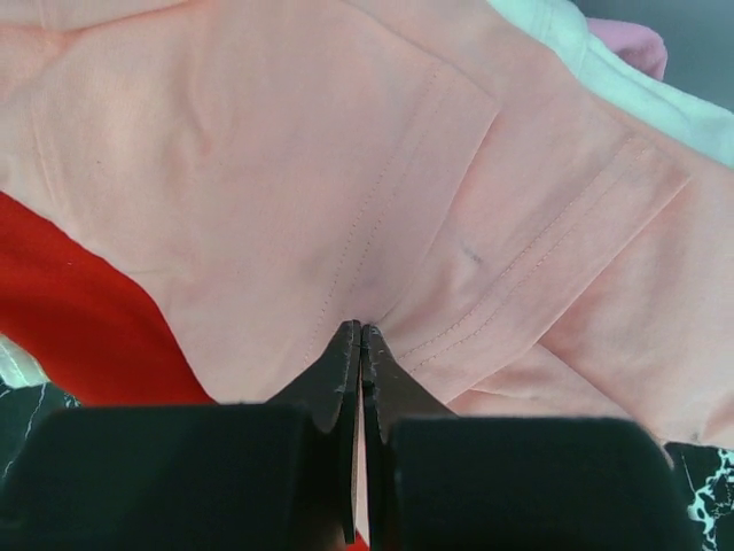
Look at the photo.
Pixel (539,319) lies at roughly 15.7 cm from the camera.
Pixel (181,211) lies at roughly 16.5 cm from the camera.
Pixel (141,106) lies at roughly 15.8 cm from the camera.
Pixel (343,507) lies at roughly 6.8 cm from the camera.
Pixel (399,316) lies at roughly 15.7 cm from the camera.
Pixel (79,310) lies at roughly 18.5 cm from the camera.
